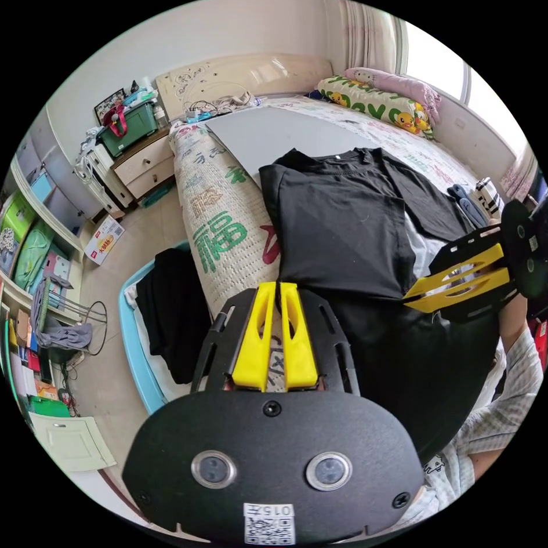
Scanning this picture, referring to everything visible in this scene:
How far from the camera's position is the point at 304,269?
0.28 meters

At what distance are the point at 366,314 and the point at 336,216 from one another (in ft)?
0.69

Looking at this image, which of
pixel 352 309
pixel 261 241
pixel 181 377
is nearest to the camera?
pixel 352 309

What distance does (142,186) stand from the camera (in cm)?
142.1

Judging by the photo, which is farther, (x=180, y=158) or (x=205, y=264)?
(x=180, y=158)

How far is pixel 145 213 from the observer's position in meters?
1.62

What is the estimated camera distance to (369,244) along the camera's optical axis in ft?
0.94

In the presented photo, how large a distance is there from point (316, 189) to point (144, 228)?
201.6cm

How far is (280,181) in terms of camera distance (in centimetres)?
36.5

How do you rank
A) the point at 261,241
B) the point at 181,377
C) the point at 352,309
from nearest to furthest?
the point at 352,309 < the point at 261,241 < the point at 181,377

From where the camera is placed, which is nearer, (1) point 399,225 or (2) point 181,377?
(1) point 399,225

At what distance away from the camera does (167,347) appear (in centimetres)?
50.4

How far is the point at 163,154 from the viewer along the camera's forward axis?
1275 millimetres

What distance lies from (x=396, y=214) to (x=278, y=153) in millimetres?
446

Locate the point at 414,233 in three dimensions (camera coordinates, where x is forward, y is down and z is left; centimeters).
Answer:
(29.1, -9.8, -32.8)

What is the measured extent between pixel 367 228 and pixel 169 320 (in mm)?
702

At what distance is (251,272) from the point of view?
31.1cm

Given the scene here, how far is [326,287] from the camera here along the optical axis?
10.24 inches

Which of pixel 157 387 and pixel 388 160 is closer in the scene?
pixel 388 160

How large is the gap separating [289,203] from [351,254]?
169 millimetres

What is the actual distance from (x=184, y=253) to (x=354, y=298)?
2.453 feet

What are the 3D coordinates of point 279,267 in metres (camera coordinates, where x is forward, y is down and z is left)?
(0.302, -0.013, -0.011)

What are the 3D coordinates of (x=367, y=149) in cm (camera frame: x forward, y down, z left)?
(46.7, -49.4, -36.2)
